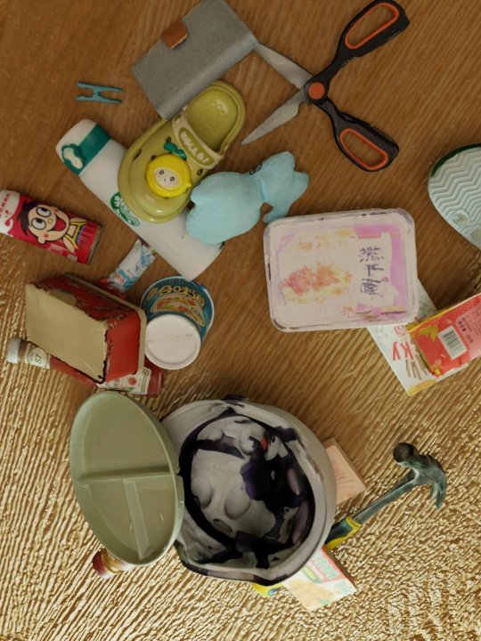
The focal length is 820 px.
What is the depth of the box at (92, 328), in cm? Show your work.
Endpoints: (25, 297), (145, 358)
Physical size ≈ 16.2 cm
Size in the image = √((145 - 25)² + (358 - 297)²) = 135 px
Distance from the camera = focal length · physical size / size in the image = 820 · 16.2 / 135 = 98.4 cm
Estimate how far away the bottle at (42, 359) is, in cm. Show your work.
Endpoints: (6, 351), (161, 384)
Physical size ≈ 20.6 cm
Size in the image = √((161 - 6)² + (384 - 351)²) = 158 px
Distance from the camera = focal length · physical size / size in the image = 820 · 20.6 / 158 = 106.9 cm
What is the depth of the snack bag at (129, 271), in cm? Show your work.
Endpoints: (150, 247), (108, 292)
Physical size ≈ 7.8 cm
Size in the image = √((150 - 108)² + (292 - 247)²) = 62 px
Distance from the camera = focal length · physical size / size in the image = 820 · 7.8 / 62 = 103.2 cm
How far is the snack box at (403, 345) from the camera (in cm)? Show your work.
Endpoints: (417, 285), (467, 366)
Physical size ≈ 12.1 cm
Size in the image = √((467 - 417)² + (366 - 285)²) = 95 px
Distance from the camera = focal length · physical size / size in the image = 820 · 12.1 / 95 = 104.4 cm
